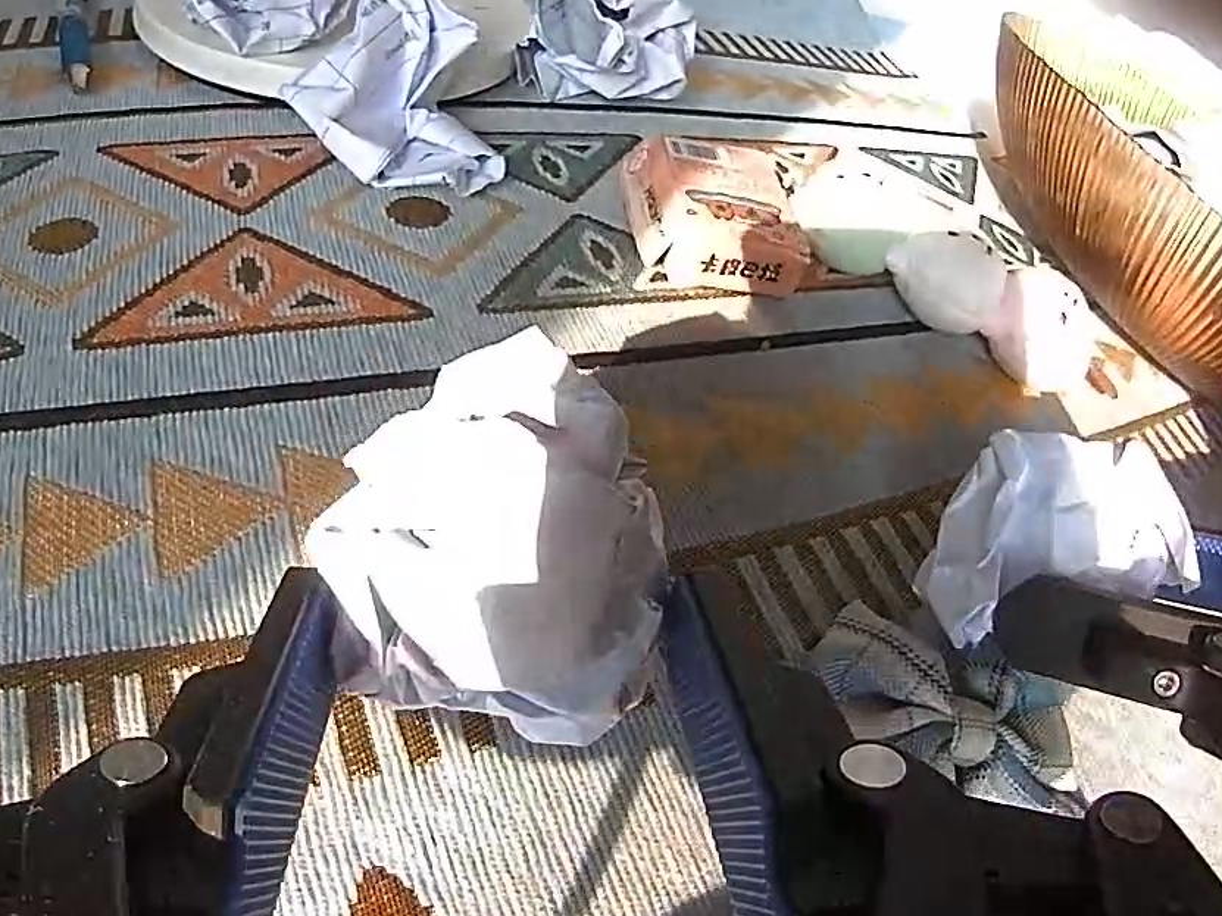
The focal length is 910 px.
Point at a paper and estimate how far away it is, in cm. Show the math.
Pixel: (362, 96)
Opposite edges: (347, 36), (498, 178)
Apparent size = √((498 - 347)² + (178 - 36)²) = 207 px
Actual size ≈ 6.1 cm
Depth = focal length × actual size / apparent size = 910 × 6.1 / 207 = 26.8 cm
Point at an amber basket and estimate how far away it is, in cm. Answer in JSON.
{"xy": [1155, 256], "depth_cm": 23.3}
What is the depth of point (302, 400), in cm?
19.5
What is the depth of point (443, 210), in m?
0.26
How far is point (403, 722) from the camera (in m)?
0.14
